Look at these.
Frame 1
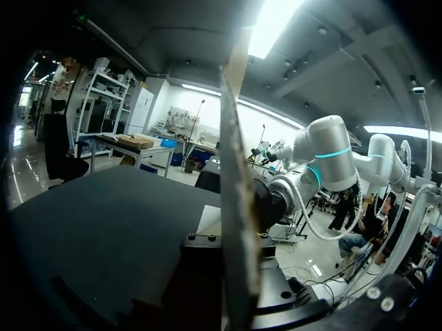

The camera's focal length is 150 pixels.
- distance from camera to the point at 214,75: 3.8 m
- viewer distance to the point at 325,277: 1.1 m
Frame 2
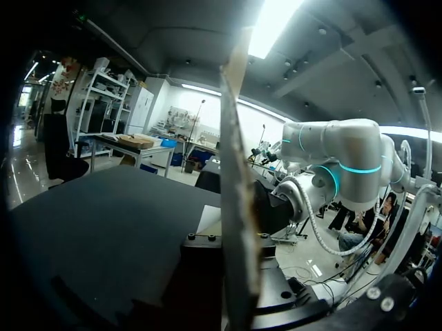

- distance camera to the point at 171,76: 3.6 m
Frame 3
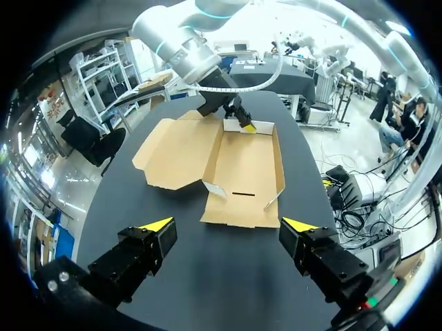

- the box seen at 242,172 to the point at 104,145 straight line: 1.7 m
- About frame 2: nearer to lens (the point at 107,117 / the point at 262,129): The point at 107,117
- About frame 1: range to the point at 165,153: 3.4 m
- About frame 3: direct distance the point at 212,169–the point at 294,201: 0.2 m
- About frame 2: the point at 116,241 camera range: 0.2 m
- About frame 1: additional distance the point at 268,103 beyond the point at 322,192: 2.5 m
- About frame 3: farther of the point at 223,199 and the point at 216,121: The point at 216,121
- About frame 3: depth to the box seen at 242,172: 0.3 m
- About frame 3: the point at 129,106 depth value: 2.5 m
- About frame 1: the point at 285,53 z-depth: 2.1 m
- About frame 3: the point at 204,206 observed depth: 0.3 m
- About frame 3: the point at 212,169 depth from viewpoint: 0.3 m
